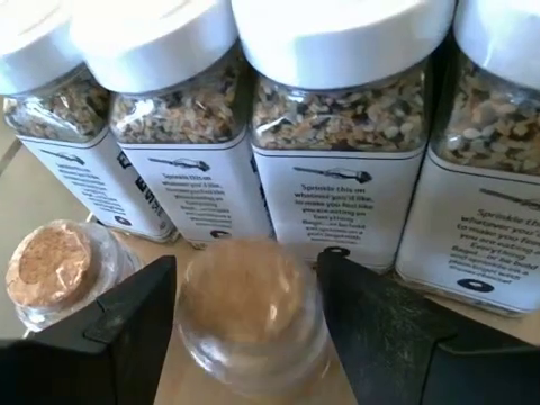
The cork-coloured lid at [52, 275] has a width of 27mm.
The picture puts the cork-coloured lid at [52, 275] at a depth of 104mm.
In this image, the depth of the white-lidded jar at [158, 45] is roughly 76mm.
